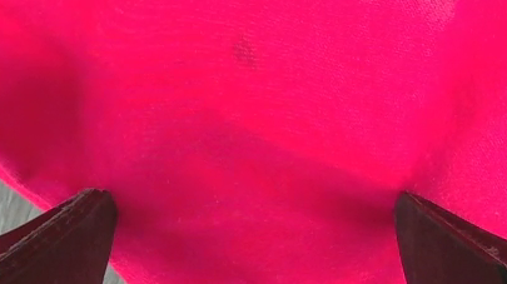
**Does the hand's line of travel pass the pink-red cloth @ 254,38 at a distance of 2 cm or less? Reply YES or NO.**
NO

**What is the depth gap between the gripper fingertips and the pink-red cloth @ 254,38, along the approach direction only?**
26 mm

